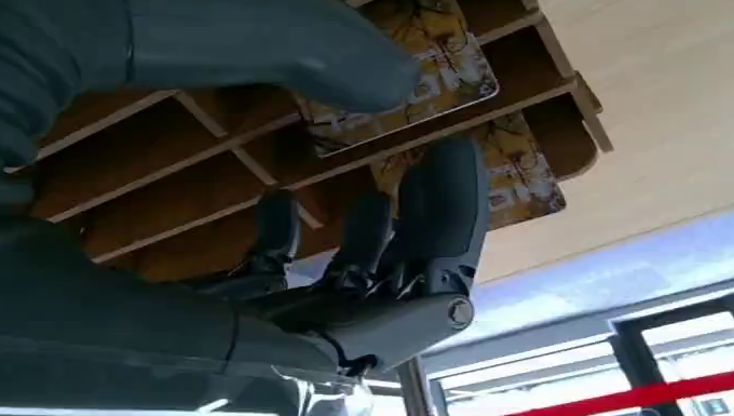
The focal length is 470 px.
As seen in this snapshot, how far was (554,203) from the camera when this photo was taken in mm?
162

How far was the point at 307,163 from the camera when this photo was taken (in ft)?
0.557

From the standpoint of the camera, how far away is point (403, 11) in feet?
0.484

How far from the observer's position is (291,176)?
0.170 metres

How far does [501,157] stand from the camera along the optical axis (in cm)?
16.8

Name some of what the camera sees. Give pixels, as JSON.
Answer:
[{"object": "yellow-patterned card", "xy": [417, 65]}]
